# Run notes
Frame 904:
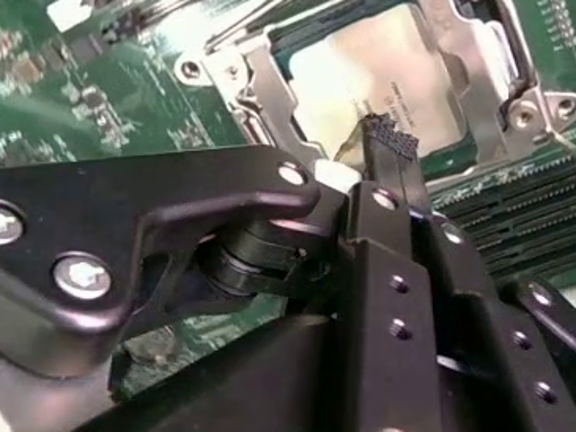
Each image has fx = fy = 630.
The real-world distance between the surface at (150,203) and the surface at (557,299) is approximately 0.080 m.
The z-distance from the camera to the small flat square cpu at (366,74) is 0.167 m.
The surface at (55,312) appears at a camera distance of 0.068 m.
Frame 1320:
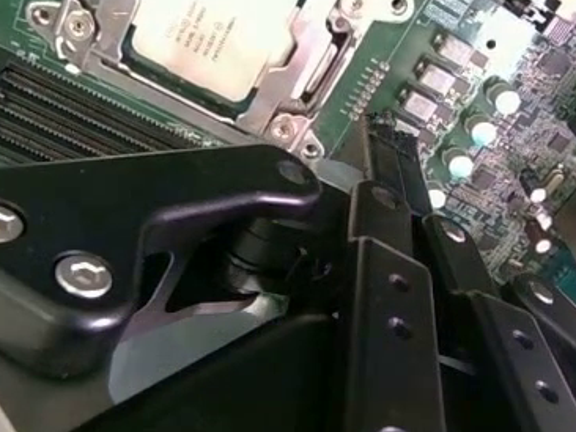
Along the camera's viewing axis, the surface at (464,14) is 0.186 m out.
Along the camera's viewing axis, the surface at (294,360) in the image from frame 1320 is 0.079 m out.
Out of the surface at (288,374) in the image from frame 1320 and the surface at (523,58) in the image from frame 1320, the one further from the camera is the surface at (523,58) in the image from frame 1320.
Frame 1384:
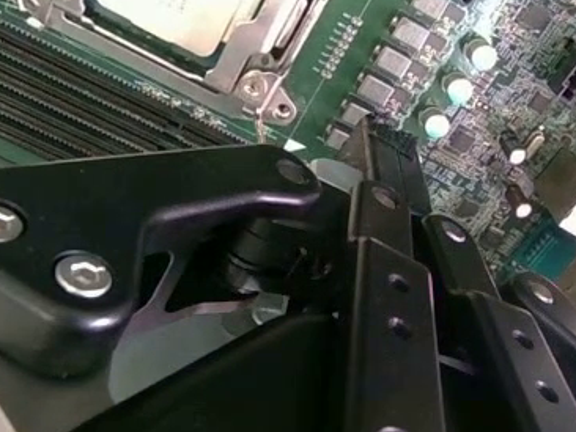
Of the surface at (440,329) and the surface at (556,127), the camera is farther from the surface at (556,127).
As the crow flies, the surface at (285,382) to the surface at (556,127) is 0.164 m.
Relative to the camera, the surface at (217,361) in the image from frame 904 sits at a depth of 0.076 m.
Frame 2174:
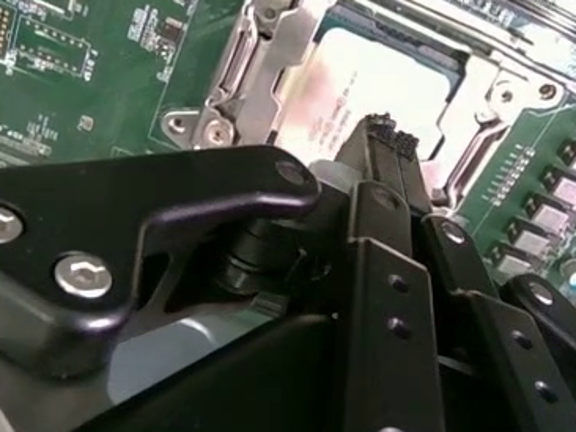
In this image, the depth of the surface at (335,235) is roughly 0.113 m.
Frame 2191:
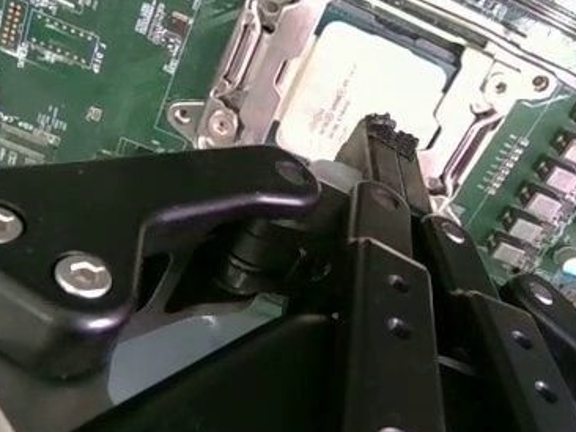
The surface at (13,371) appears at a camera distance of 0.072 m.
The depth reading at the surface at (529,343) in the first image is 0.094 m.
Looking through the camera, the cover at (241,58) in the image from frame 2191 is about 0.178 m away.
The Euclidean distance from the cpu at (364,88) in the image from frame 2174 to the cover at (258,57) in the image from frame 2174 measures 0.030 m.
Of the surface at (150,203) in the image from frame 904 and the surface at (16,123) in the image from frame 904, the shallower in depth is the surface at (150,203) in the image from frame 904.
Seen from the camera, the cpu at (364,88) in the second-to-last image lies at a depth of 0.171 m.
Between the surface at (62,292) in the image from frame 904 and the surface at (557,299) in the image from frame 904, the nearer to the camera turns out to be the surface at (62,292) in the image from frame 904.
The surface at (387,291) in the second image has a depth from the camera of 0.088 m.
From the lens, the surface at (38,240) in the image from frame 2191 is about 0.075 m away.
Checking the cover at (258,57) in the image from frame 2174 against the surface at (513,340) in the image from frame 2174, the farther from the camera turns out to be the cover at (258,57) in the image from frame 2174.
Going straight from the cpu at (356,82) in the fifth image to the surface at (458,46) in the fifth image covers 0.031 m.
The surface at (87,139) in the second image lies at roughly 0.211 m from the camera.
